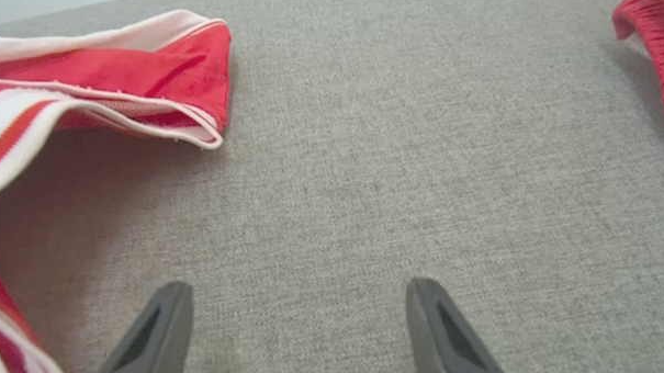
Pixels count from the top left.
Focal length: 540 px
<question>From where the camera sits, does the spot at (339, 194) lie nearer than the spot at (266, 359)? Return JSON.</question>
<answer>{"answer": false}</answer>
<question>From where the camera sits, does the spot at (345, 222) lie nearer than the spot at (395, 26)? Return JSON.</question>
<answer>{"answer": true}</answer>
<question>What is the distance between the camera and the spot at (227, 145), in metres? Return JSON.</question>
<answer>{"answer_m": 0.192}</answer>
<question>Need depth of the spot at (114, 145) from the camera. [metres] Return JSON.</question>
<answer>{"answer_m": 0.195}</answer>
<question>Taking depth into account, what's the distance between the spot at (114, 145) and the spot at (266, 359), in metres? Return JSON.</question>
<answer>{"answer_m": 0.109}</answer>
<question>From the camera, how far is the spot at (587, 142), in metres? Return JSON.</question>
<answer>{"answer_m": 0.179}</answer>
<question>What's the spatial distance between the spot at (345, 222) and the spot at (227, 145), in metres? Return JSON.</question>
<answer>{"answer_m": 0.058}</answer>
